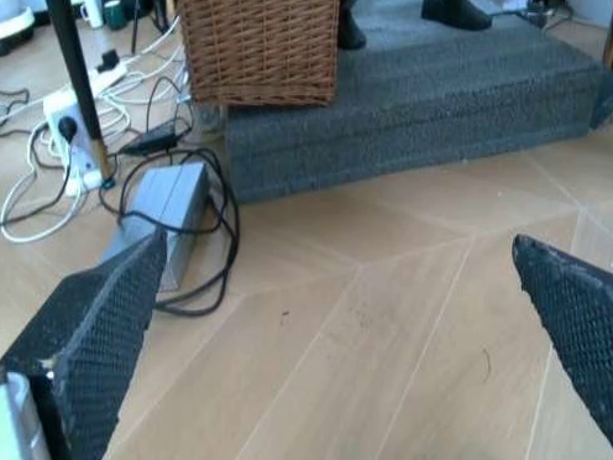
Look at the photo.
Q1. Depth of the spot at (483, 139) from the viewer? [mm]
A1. approx. 846mm

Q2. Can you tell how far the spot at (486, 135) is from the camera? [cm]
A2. approx. 84.3cm

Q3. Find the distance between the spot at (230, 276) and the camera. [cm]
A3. approx. 69.3cm

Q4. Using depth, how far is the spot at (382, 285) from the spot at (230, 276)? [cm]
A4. approx. 25.9cm

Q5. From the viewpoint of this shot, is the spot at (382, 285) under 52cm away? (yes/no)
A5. no

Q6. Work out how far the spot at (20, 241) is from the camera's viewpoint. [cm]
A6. approx. 83.1cm

